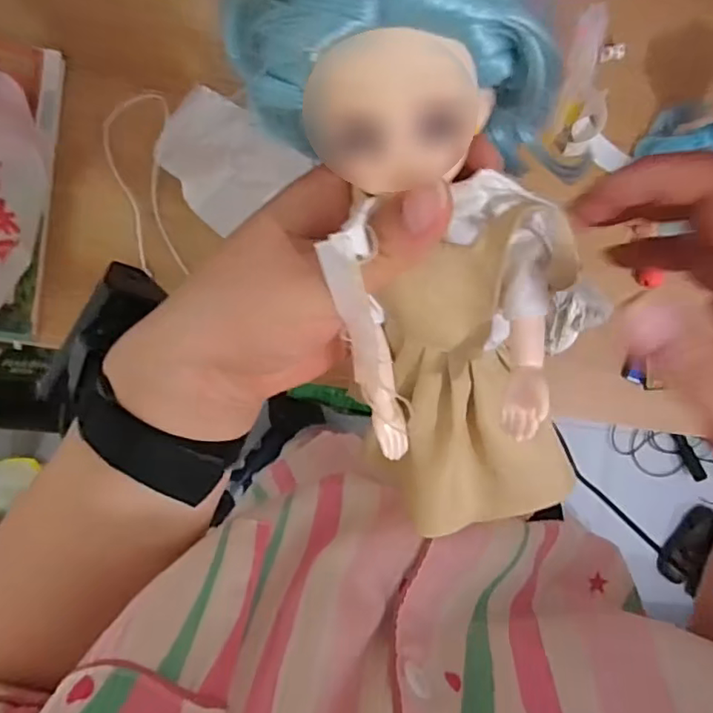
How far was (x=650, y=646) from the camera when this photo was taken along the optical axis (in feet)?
0.80

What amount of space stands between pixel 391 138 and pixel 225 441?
0.493ft

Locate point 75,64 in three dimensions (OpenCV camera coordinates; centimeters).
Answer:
(-29.5, -30.9, 64.7)

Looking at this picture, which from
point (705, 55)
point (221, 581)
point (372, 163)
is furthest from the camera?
point (705, 55)

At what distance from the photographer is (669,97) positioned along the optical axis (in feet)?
2.54

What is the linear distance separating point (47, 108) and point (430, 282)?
60.1cm

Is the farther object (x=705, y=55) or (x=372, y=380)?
(x=705, y=55)

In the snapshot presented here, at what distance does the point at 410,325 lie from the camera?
22.3cm

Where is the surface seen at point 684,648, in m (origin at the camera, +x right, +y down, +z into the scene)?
(0.140, 0.124, 0.237)

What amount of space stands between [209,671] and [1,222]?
0.49m

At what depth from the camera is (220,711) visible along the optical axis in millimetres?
210

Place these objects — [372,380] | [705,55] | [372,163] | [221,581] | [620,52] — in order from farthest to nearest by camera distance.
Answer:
[705,55], [620,52], [221,581], [372,380], [372,163]

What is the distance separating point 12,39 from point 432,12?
663 millimetres

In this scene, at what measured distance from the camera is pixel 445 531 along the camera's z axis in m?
0.26

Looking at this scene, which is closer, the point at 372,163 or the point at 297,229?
the point at 372,163

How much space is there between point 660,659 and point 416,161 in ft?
0.74

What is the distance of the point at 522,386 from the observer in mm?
195

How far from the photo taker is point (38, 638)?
255mm

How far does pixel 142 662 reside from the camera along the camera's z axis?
208 mm

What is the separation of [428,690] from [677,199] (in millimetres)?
213

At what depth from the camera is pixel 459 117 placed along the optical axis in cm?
17.3

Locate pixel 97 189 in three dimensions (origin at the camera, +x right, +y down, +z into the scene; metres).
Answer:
(-0.277, -0.180, 0.656)

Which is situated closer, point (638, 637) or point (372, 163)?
point (372, 163)
